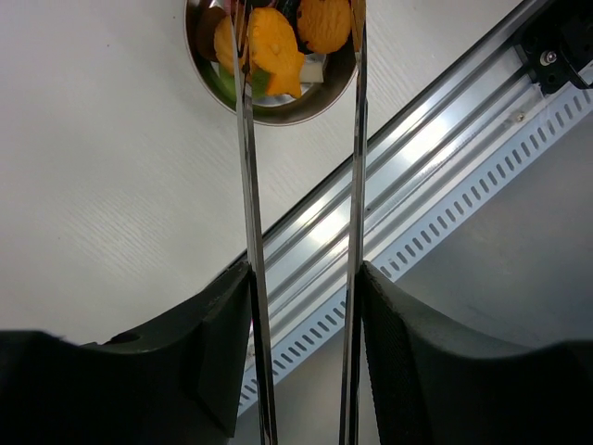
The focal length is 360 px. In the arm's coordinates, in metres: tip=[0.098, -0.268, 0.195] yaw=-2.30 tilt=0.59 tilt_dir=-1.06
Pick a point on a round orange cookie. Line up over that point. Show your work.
Round orange cookie: at (321, 19)
Where the gripper would land: (261, 180)
Gap right in the image ≈ 0.042 m
Gap up in the image ≈ 0.121 m
Image right, in the arm's axes = (cos(yaw), sin(yaw)) = (cos(-2.30), sin(-2.30)) = (-0.666, -0.746)
Image up, in the arm's axes = (-sin(yaw), cos(yaw)) = (0.746, -0.666)
Move = gap right · image right + gap up · image up = 0.042 · (-0.666, -0.746) + 0.121 · (0.746, -0.666) = (0.062, -0.112) m
Target = tip + move = (0.098, -0.268) + (0.062, -0.112) = (0.160, -0.380) m
Length of the move = √(0.062² + (-0.112)²) = 0.128 m
Lined up to begin with (within 0.02 m)? 0.128 ≥ 0.02, so no
